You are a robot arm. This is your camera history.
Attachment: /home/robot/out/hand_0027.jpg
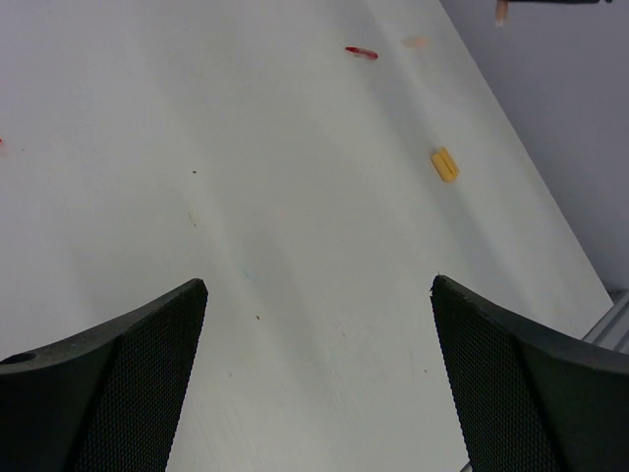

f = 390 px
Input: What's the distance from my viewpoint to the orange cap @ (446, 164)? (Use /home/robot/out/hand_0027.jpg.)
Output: About 49.6 centimeters.
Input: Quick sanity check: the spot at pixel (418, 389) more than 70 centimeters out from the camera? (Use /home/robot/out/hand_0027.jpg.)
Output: No.
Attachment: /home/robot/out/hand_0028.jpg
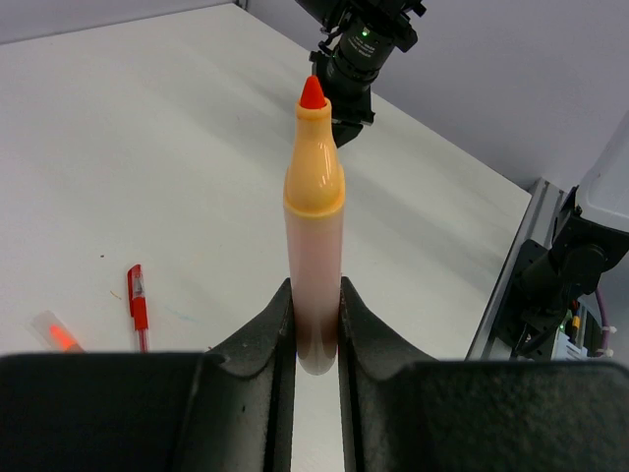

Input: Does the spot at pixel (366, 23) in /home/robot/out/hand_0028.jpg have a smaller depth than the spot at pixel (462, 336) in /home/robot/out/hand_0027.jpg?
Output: No.
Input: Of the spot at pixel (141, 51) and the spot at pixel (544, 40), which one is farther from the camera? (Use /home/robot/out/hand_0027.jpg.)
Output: The spot at pixel (544, 40).
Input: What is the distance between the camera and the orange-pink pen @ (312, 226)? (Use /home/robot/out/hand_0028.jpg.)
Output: About 8.8 centimeters.
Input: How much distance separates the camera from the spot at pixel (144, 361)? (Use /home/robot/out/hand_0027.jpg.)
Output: About 9.9 centimeters.
